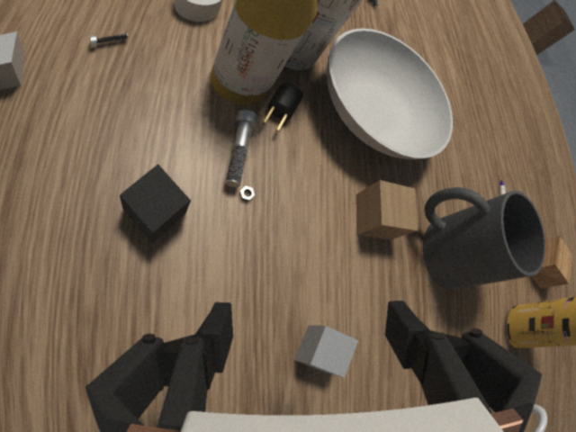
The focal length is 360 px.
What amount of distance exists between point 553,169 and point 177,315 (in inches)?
24.15

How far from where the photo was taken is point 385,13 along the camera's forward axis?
0.418 meters

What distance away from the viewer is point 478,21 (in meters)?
0.536

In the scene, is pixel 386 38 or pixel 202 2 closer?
pixel 202 2

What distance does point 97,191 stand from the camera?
0.769ft

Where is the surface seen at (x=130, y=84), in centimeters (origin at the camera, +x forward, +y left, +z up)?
(26.4, 13.0, 10.9)

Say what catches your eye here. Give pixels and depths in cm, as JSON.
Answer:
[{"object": "bottle", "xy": [258, 46], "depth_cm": 22.7}, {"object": "mug", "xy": [481, 239], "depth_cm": 26.1}, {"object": "bolt", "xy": [240, 147], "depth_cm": 27.0}, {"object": "nut", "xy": [249, 191], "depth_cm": 27.6}, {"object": "cube", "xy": [155, 202], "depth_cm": 21.6}, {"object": "block", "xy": [327, 350], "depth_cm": 23.7}]

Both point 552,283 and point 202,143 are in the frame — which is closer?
point 202,143

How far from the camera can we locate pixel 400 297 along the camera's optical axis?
0.306m

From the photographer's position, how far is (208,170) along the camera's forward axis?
27.1cm

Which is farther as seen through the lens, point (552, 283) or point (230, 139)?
point (552, 283)

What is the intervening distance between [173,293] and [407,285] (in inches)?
8.02

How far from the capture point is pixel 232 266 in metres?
0.258

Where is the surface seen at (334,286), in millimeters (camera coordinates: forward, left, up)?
(284, -37, -57)

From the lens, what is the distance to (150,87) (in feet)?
0.885

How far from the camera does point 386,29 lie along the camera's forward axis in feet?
1.333

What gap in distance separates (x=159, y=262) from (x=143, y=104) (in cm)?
12.7

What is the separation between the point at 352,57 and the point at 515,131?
12.36 inches
